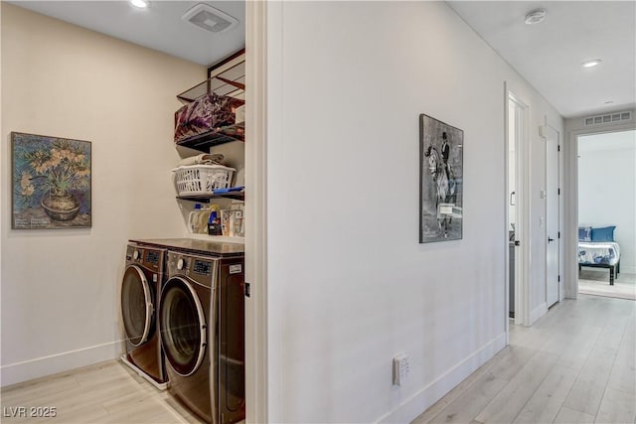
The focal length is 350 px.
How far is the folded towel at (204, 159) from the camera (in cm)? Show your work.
Opposite edges: (180, 160), (224, 159)
Physical size: about 33.6 cm
Size in pixels = sqrt((224 - 180)^2 + (160 - 159)^2) = 44 px
Depth = focal length * physical size / size in pixels = 350 * 33.6 / 44 = 267.3 cm
